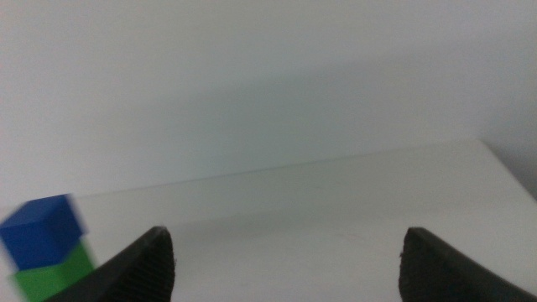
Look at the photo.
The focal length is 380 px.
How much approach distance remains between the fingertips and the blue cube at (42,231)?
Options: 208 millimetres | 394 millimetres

208 millimetres

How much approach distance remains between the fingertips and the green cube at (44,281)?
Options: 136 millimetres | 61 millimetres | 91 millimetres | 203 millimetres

203 millimetres

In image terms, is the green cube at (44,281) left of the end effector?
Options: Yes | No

Yes

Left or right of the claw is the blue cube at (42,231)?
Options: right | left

left

